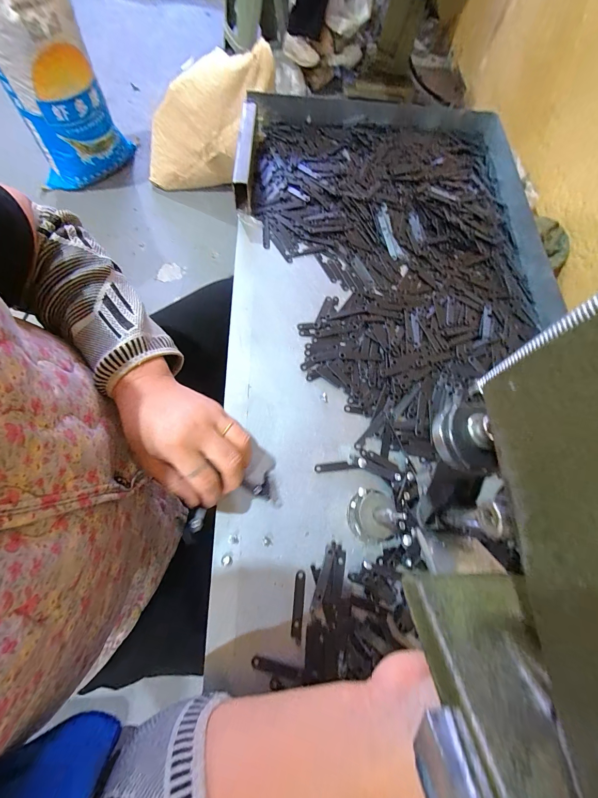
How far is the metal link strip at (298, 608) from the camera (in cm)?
27.2
